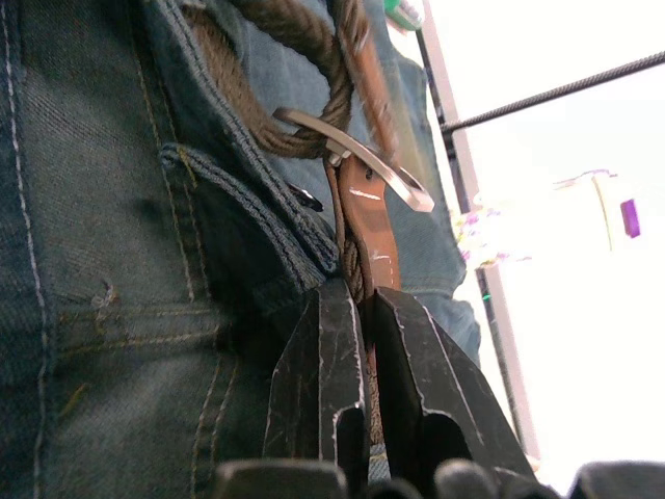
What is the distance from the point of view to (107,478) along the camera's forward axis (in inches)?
3.55

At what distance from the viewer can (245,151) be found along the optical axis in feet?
0.355

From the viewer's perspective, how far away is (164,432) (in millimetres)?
101

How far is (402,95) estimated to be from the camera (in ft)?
1.284

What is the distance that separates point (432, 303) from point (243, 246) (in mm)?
217

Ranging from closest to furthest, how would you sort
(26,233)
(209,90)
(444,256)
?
1. (26,233)
2. (209,90)
3. (444,256)

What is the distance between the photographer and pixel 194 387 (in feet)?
0.360

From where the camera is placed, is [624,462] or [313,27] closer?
[624,462]

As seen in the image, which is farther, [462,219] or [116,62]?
[462,219]

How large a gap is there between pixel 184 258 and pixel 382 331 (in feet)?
0.217

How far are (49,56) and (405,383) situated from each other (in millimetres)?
121

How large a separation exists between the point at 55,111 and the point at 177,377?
0.253ft

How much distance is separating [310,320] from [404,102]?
0.368 m

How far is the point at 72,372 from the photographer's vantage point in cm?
9.3

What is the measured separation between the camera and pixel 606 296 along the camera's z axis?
68.7 cm

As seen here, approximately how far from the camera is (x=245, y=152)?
0.354 ft

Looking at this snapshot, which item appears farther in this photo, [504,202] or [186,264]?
[504,202]

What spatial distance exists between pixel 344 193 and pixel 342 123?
2.1cm

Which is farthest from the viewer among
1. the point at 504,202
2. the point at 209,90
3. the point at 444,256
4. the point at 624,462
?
the point at 504,202

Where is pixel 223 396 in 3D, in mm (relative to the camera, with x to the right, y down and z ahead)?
(-30, 39, 113)

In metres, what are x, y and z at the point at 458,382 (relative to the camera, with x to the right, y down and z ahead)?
(0.020, 0.021, 0.067)

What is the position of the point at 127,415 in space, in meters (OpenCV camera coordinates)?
(-0.050, 0.038, 0.098)

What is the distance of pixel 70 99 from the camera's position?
0.358 ft
